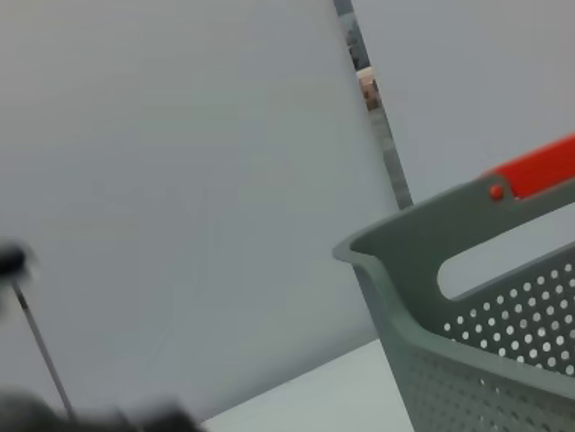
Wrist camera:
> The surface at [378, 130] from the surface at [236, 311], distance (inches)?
Roughly 9.2 inches in a straight line.
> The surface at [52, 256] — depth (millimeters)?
I'd say 839 millimeters.
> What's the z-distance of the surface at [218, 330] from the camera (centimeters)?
The camera is 89.9 centimeters from the surface at [218, 330].
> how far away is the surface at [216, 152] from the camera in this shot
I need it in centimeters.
It's 88.6 centimeters away.
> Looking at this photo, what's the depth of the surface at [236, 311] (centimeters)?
That's 90.5 centimeters.
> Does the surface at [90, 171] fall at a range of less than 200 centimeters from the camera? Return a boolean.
True
